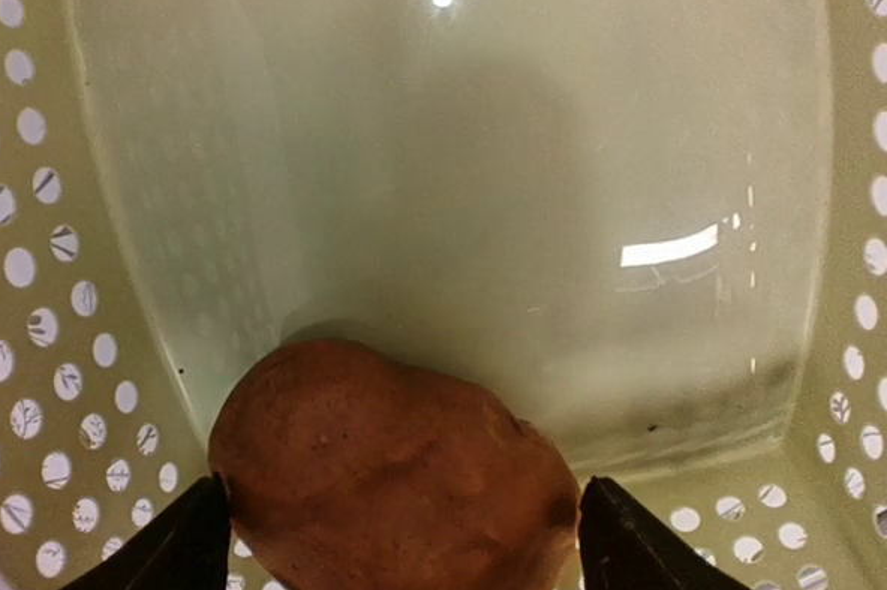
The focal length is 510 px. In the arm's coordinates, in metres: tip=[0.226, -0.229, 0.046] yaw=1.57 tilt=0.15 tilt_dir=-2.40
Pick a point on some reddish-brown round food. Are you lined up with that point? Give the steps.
Reddish-brown round food: pixel (393, 494)
Where the gripper would land: (404, 507)
Offset right in the image ≈ -0.002 m
Offset up in the image ≈ 0.008 m
Image right, in the arm's axes = (cos(yaw), sin(yaw)) = (cos(1.57), sin(1.57)) = (0.001, 1.000)
Image up, in the arm's axes = (-sin(yaw), cos(yaw)) = (-1.000, 0.001)
Move = offset right × image right + offset up × image up = -0.002 × (0.001, 1.000) + 0.008 × (-1.000, 0.001) = (-0.008, -0.002) m
New position = tip + move = (0.226, -0.229) + (-0.008, -0.002) = (0.218, -0.231) m
Distance to move = √((-0.008)² + (-0.002)²) = 0.008 m
Lined up (within 0.02 m)? 0.008 < 0.02, so yes
